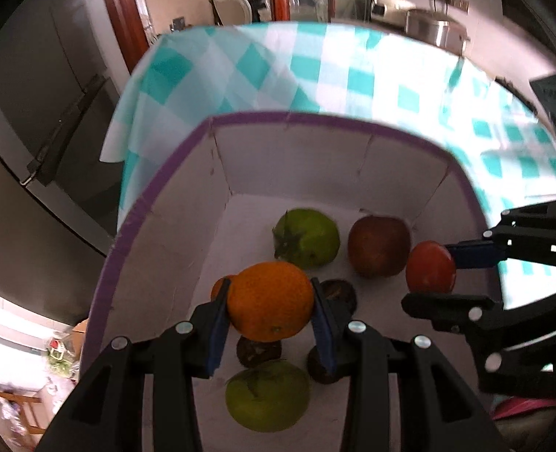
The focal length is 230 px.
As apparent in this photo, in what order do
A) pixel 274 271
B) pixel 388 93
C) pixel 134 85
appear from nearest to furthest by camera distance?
1. pixel 274 271
2. pixel 134 85
3. pixel 388 93

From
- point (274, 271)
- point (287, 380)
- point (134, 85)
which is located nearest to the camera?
point (274, 271)

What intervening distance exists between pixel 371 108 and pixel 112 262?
0.457 m

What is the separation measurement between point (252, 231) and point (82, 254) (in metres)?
0.483

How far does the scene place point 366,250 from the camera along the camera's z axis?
0.182m

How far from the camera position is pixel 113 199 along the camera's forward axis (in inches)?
17.37

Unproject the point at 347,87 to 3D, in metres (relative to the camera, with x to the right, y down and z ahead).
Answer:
(0.134, -0.265, 0.360)

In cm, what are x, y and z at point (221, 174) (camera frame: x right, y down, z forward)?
(-6.3, -5.8, 24.4)

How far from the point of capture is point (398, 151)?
0.188 metres

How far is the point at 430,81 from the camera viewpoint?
0.333 metres

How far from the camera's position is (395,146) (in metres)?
0.186

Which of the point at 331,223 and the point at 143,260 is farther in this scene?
the point at 331,223

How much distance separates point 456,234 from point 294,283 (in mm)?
168

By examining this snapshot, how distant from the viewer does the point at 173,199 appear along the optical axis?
174 mm

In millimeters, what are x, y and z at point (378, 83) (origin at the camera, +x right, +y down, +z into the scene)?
(202, -287, 353)

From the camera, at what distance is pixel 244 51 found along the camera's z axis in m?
0.237

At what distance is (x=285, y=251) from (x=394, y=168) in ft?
0.458

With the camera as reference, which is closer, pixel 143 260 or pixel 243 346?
pixel 143 260

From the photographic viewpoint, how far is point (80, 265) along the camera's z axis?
421mm

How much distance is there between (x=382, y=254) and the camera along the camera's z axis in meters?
0.176

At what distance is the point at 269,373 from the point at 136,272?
12.2 cm

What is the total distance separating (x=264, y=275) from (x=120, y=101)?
0.798 feet
